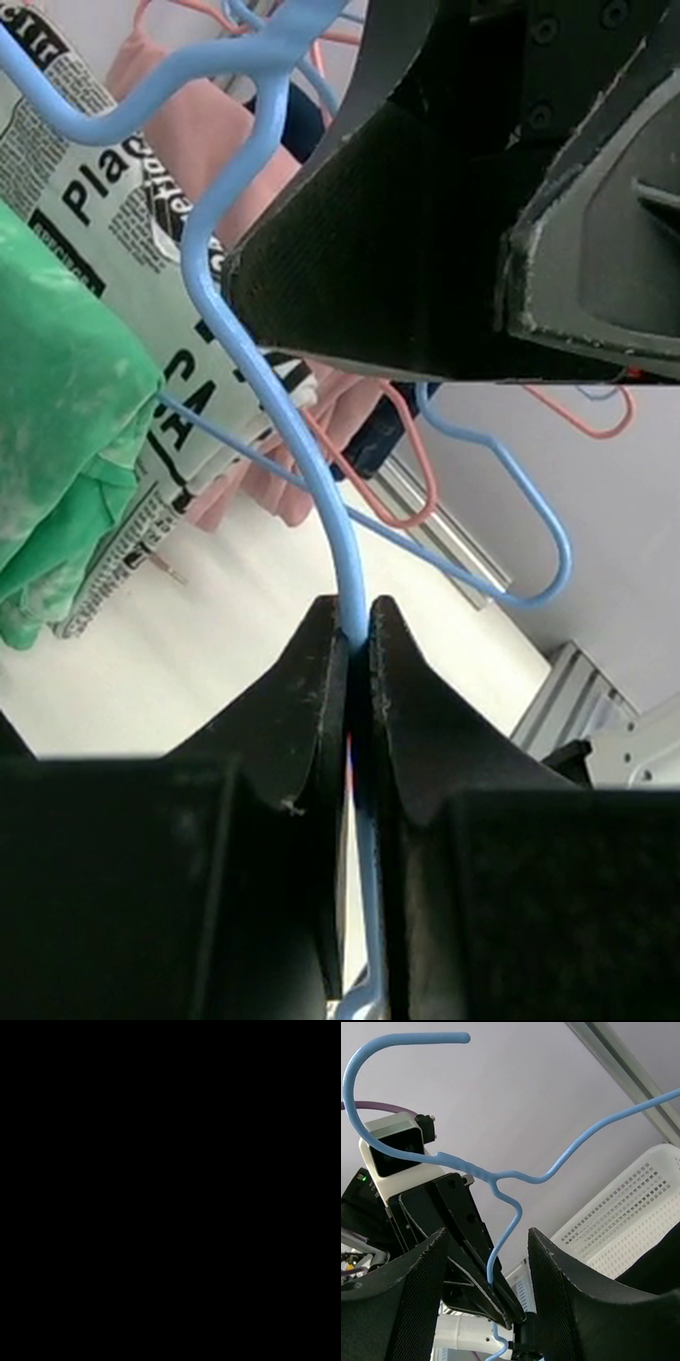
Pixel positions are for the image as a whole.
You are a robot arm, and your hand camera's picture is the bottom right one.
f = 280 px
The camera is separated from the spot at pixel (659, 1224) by 59.0 cm.
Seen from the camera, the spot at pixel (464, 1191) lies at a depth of 22.0 cm.
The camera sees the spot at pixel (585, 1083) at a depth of 59.0 cm.
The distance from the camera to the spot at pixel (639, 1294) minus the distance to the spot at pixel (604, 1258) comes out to -57.1 cm.
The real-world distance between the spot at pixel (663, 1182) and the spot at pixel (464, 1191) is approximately 52.4 cm.
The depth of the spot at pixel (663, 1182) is 60.1 cm.
